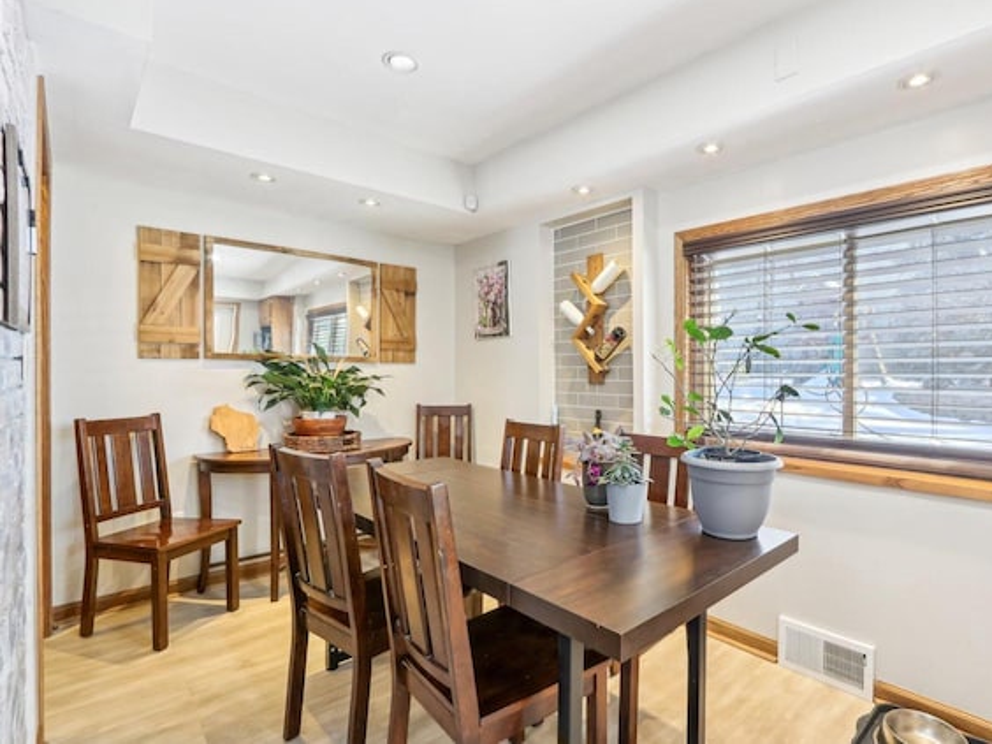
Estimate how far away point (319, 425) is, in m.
3.195
